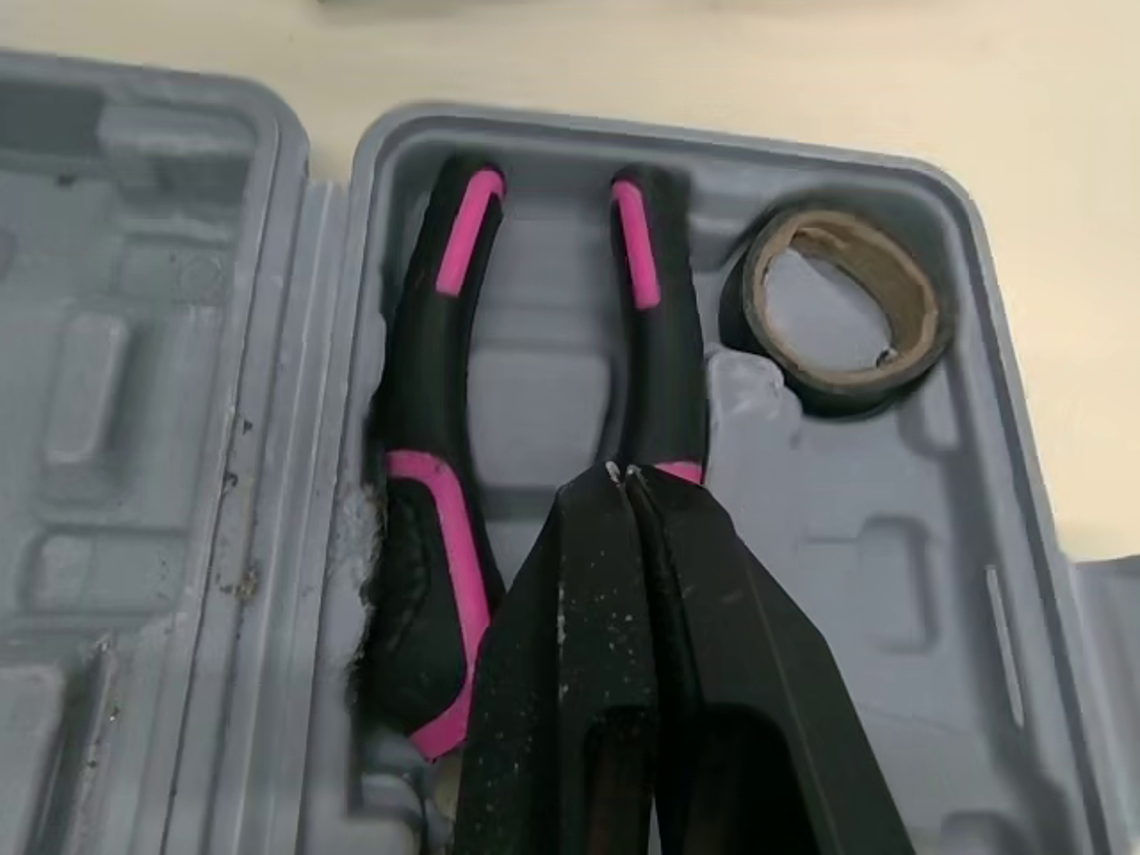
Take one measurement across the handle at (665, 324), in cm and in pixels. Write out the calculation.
Physical size ~ 1.2 cm
Edges: (627, 326), (698, 324)
Size in pixels = sqrt((698 - 627)**2 + (326 - 324)**2) = 71 px
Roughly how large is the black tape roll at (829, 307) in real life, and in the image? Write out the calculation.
Physical size ~ 4.0 cm
Edges: (752, 243), (919, 383)
Size in pixels = sqrt((919 - 752)**2 + (383 - 243)**2) = 218 px
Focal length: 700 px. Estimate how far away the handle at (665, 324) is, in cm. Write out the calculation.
Depth = focal length * physical size / size in pixels = 700 * 1.2 / 71 = 11.8 cm
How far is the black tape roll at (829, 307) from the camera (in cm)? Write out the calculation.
Depth = focal length * physical size / size in pixels = 700 * 4.0 / 218 = 12.8 cm
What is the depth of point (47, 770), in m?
0.09
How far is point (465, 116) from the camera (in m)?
0.12
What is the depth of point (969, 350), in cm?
12.8
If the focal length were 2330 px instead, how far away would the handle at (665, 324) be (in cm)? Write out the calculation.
Depth = focal length * physical size / size in pixels = 2330 * 1.2 / 71 = 39.4 cm
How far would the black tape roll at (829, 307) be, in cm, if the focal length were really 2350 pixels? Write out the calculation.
Depth = focal length * physical size / size in pixels = 2350 * 4.0 / 218 = 43.1 cm
